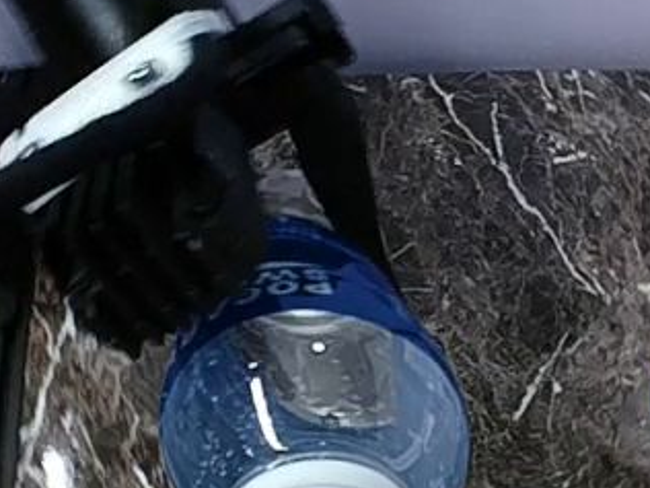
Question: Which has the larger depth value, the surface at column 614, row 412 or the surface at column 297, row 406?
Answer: surface at column 614, row 412

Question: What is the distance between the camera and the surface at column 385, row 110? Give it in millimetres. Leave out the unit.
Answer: 633

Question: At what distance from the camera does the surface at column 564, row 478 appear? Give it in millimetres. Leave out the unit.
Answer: 415

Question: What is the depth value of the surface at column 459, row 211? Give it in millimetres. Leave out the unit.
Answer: 558

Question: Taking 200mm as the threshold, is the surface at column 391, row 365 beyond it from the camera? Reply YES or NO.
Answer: NO

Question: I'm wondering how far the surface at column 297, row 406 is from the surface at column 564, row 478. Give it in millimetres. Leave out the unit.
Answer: 362

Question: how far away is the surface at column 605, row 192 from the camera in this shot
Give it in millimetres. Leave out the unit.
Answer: 583

